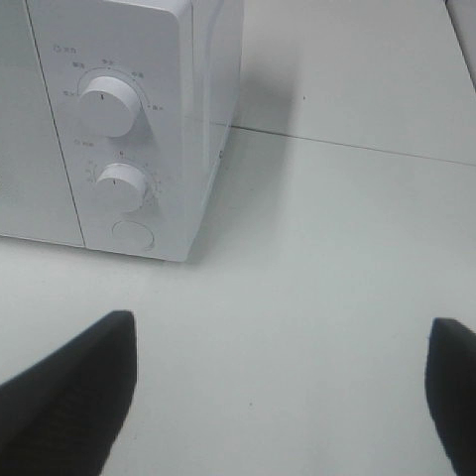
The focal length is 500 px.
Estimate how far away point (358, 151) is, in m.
0.59
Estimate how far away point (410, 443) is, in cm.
36.6
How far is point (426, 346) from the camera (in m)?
0.42
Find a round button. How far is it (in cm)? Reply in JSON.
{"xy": [110, 106], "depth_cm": 31.6}
